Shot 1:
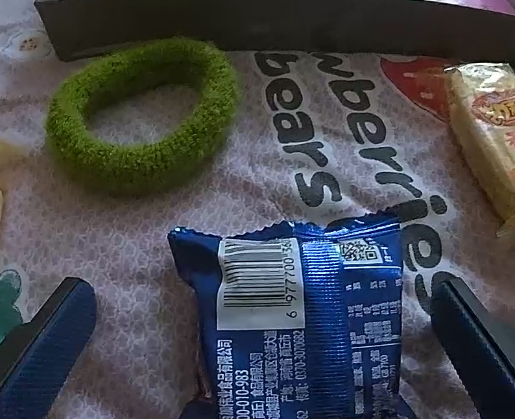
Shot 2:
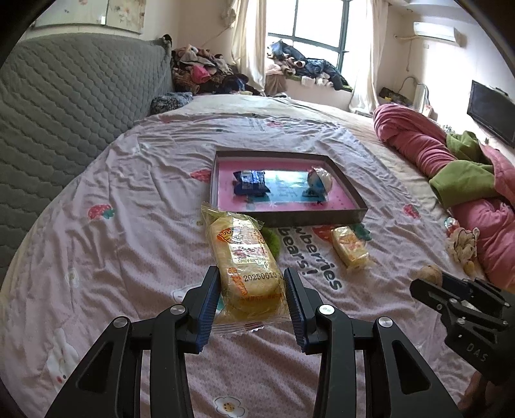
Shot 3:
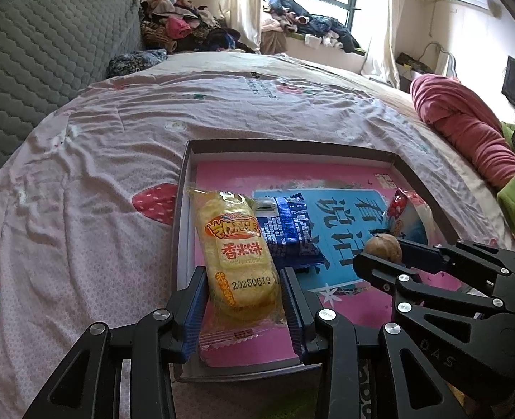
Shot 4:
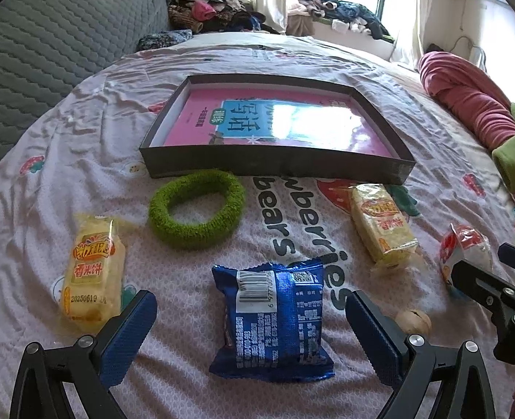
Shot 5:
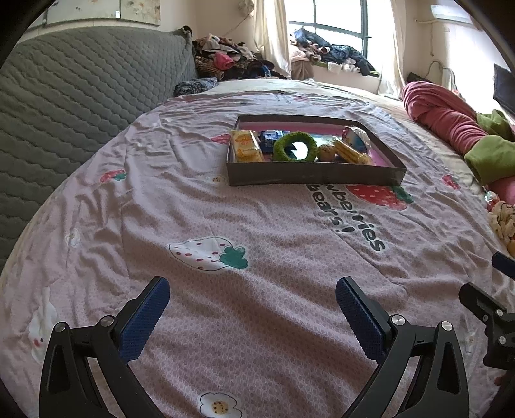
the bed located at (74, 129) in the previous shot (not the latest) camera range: 11.0 inches
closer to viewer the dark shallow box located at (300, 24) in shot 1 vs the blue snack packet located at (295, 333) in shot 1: the blue snack packet
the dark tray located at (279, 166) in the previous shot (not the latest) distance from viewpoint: 8.6 inches
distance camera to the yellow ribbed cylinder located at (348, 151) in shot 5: 11.1 inches
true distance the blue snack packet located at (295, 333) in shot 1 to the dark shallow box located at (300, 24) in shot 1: 5.7 inches
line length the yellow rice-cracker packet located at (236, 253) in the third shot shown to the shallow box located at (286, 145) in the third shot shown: 7.1 inches
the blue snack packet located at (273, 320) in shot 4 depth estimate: 4.2 inches
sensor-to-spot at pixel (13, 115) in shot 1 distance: 6.2 inches
